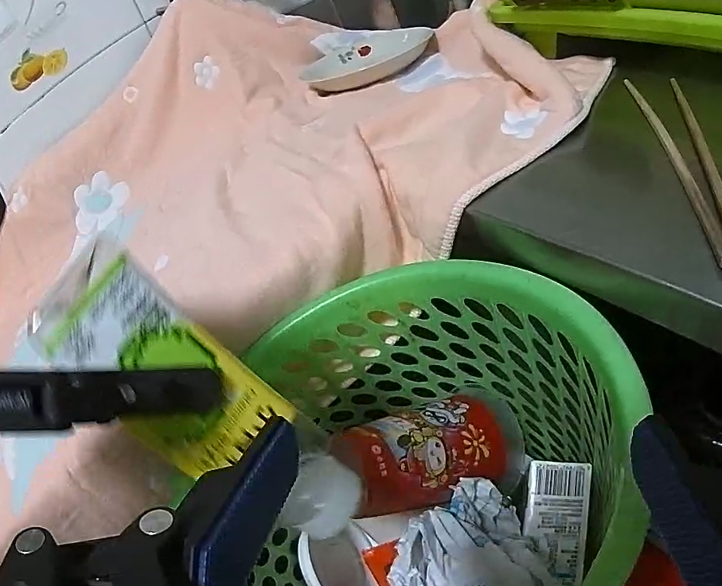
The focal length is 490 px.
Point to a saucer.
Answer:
(368, 58)

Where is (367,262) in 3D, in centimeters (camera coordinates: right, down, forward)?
(0.4, -2.1, 34.1)

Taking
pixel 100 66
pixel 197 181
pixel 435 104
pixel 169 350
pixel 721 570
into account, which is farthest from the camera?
pixel 100 66

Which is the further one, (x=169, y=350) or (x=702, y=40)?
(x=702, y=40)

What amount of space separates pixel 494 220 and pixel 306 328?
0.481ft

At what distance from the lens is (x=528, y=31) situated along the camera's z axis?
0.41 metres

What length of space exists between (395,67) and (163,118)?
0.35 metres

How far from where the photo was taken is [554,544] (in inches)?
10.19

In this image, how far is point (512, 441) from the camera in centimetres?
31.3

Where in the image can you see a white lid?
(336, 579)

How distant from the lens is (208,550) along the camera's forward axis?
0.240 feet

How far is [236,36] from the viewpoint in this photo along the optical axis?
617 millimetres

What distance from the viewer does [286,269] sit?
33.1 centimetres

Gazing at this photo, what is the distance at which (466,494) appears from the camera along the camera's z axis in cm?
27.1

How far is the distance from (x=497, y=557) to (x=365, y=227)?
23.1 cm

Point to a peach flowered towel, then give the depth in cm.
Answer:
(240, 165), 51.4 cm

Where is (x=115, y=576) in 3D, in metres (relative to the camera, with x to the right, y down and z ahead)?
(-0.044, 0.046, 0.064)

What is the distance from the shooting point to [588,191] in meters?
0.25

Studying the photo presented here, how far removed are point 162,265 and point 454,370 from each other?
27.4 centimetres

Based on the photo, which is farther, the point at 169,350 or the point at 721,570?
the point at 169,350

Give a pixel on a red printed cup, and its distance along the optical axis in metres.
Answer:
[423,452], 0.283 metres
